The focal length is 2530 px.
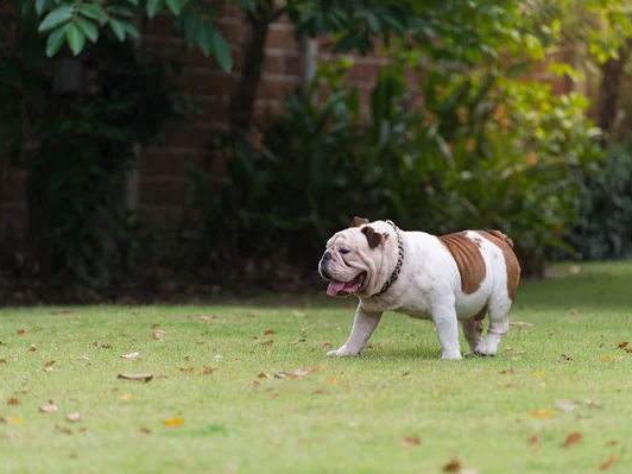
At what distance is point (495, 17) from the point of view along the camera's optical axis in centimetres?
2524

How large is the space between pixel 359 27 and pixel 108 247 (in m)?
4.26

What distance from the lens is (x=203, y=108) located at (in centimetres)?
3010

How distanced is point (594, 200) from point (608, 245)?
901 mm

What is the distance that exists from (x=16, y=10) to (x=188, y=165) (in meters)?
5.30

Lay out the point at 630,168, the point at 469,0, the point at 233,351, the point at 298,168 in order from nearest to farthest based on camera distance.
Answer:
1. the point at 233,351
2. the point at 469,0
3. the point at 298,168
4. the point at 630,168

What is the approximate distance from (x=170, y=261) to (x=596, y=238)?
12715mm

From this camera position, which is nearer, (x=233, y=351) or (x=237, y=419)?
(x=237, y=419)

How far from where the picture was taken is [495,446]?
914 centimetres

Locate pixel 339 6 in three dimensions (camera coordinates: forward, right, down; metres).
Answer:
(22.34, 0.20, -2.03)

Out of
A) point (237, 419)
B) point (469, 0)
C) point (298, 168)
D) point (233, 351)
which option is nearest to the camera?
point (237, 419)

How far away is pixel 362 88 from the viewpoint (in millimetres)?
35059

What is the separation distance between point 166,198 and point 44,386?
1881cm

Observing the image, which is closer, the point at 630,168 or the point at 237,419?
the point at 237,419

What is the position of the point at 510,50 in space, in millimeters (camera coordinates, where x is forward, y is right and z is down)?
(33360, 2558, -2457)

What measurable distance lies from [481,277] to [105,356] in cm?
224

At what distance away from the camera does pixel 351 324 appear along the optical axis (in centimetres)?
1953

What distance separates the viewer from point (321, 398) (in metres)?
11.2

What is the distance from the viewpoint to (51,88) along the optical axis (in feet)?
84.4

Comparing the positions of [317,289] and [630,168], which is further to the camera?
[630,168]

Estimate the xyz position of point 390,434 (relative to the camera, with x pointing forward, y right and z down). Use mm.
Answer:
(9608, 282, 748)

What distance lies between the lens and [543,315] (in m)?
21.2

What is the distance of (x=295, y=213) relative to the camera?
29.3 metres
